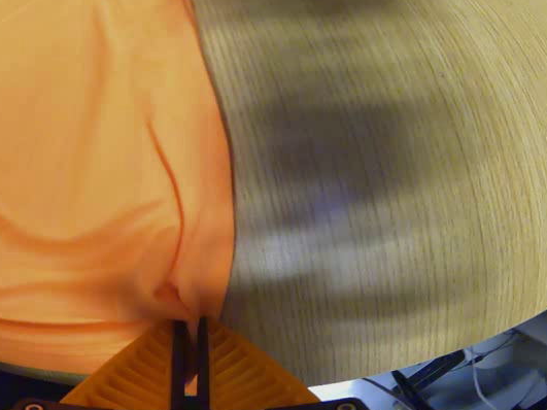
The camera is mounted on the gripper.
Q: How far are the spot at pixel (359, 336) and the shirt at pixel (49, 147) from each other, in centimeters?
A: Close to 18.9 cm.
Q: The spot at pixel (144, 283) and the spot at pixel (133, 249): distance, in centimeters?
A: Close to 1.9 cm.
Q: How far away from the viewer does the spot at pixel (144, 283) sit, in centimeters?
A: About 13.8 cm from the camera.
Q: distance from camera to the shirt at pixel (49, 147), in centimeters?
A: Its depth is about 14.1 cm.
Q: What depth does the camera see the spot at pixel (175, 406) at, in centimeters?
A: The depth is 7.6 cm.
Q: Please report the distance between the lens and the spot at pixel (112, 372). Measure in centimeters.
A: The depth is 8.8 cm.
